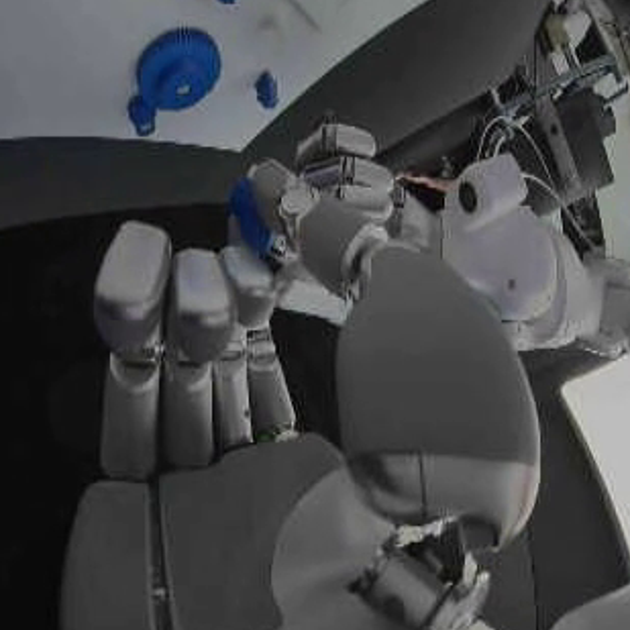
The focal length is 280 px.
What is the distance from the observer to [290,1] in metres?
0.136

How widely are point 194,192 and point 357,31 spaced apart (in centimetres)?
29.9

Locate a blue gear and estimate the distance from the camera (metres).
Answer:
(180, 74), 0.136 metres

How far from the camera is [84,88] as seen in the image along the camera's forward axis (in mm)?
114

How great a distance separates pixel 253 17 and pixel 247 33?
0.014 m

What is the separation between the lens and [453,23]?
222 mm

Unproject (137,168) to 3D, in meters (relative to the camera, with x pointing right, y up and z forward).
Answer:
(-0.192, 0.124, 0.240)

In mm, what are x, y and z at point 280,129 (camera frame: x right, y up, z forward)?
(-44, 196, 325)

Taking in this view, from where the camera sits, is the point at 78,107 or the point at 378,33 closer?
the point at 78,107

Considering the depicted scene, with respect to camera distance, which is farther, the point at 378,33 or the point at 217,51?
the point at 378,33

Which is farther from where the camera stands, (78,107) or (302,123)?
(302,123)

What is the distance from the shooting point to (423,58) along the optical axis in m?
0.281

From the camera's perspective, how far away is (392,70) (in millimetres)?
290

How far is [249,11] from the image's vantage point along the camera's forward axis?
0.436 feet

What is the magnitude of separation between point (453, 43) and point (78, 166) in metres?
0.452

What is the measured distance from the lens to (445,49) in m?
0.274

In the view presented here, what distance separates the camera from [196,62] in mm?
137

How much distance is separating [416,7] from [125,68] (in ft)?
0.850
